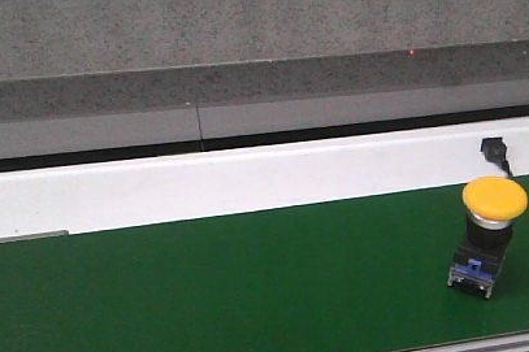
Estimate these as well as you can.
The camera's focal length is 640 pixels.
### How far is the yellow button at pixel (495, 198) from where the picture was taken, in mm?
379 mm.

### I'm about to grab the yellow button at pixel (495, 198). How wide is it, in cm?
3.7 cm.

